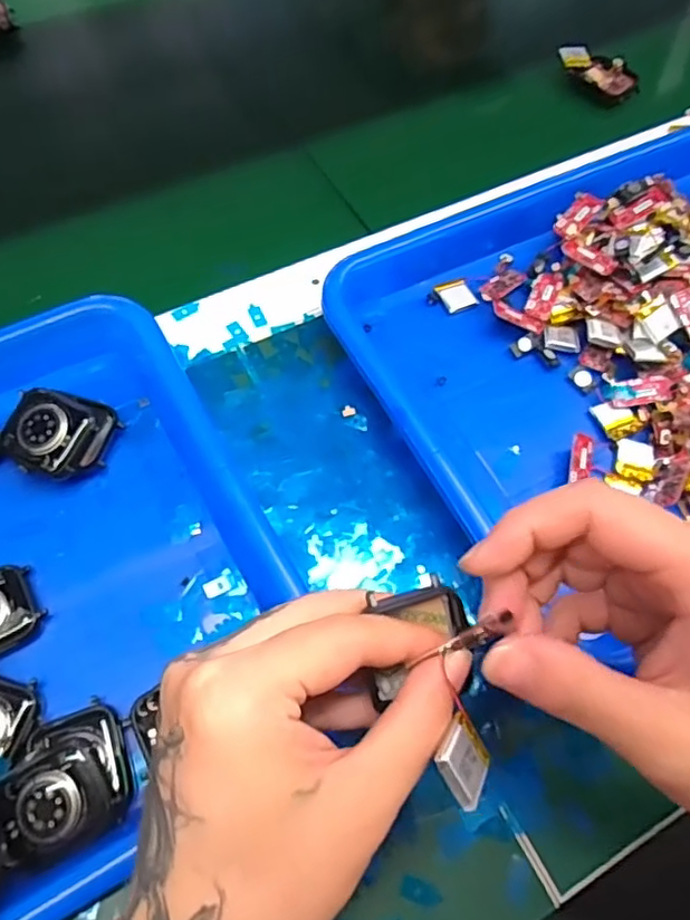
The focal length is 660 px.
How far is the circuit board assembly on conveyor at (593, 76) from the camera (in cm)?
49.7
